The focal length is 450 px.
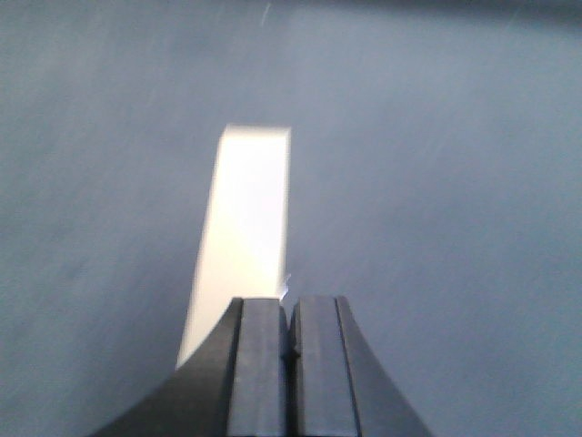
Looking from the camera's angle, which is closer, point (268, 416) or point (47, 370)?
point (268, 416)

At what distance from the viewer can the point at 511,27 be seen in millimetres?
811

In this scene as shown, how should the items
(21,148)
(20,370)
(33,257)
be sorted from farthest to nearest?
1. (21,148)
2. (33,257)
3. (20,370)

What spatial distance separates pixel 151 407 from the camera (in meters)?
0.08

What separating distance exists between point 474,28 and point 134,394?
0.78m

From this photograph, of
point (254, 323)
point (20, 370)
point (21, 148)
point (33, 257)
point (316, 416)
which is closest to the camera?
point (316, 416)

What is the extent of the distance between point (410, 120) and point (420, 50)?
17.9 centimetres

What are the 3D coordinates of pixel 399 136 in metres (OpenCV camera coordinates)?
(0.160, -0.088, 0.618)

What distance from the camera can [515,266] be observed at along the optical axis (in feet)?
1.66

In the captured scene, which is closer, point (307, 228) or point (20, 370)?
point (20, 370)

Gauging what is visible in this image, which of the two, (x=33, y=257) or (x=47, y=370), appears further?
(x=33, y=257)

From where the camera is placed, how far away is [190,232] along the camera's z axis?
1.582 ft

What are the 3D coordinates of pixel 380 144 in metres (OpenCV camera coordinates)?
(0.131, -0.075, 0.604)

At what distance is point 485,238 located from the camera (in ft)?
1.72

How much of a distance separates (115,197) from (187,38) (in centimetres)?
32.1

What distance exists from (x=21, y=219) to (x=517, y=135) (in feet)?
2.10

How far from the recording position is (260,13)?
2.510ft

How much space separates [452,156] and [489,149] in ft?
0.19

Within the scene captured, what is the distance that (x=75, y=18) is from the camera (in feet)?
2.31

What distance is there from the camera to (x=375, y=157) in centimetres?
58.8

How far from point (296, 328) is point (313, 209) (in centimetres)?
41.9

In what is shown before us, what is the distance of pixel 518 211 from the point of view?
0.56 meters

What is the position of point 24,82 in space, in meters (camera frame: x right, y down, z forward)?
(-0.348, -0.159, 0.606)
